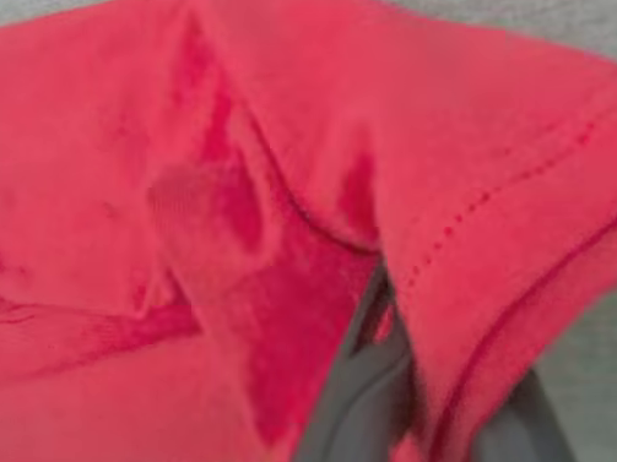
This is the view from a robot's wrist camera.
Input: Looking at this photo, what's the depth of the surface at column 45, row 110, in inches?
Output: Its depth is about 8.1 in.
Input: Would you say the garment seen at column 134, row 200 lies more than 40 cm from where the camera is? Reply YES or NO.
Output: NO
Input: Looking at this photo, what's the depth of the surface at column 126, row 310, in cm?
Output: Maybe 19.1 cm.
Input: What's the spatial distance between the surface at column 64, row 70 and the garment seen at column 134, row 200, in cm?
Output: Close to 4.9 cm.
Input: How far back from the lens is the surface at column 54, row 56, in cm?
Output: Around 20.2 cm.
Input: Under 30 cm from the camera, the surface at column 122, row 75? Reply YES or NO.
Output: YES
